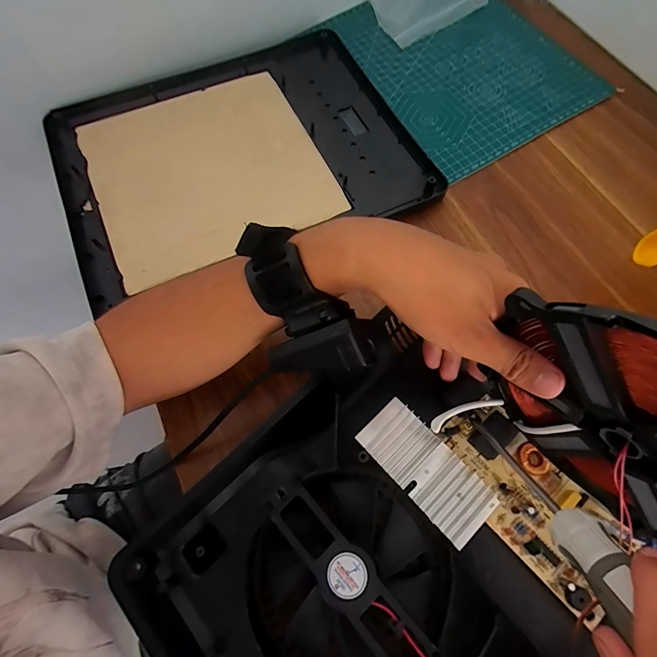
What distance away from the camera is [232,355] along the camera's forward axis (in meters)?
0.258

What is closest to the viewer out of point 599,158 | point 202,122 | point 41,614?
point 41,614

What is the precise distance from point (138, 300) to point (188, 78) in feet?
1.144

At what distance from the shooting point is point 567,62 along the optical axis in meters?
0.415

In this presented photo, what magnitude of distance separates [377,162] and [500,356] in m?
0.272

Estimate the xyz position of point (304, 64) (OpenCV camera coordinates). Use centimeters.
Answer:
(-2.9, -31.5, 43.3)

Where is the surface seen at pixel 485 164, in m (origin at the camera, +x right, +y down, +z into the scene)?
(0.164, -0.171, 0.378)

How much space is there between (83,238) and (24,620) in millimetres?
299

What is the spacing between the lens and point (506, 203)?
361 millimetres

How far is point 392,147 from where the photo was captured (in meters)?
0.392

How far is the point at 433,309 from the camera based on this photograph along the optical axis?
0.188m

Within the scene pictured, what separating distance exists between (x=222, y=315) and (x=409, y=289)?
0.114m

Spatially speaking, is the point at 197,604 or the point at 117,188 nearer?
the point at 197,604

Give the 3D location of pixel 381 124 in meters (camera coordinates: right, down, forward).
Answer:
(0.059, -0.228, 0.405)

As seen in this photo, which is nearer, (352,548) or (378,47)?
(352,548)

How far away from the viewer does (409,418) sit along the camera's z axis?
274 mm

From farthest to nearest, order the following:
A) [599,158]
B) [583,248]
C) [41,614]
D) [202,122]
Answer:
[202,122] > [599,158] > [583,248] > [41,614]

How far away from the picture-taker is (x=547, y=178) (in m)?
0.365

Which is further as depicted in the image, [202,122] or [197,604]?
[202,122]

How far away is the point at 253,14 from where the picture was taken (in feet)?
1.317

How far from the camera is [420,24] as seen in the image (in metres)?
0.449

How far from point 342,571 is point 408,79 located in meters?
0.498

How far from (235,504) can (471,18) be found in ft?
1.959
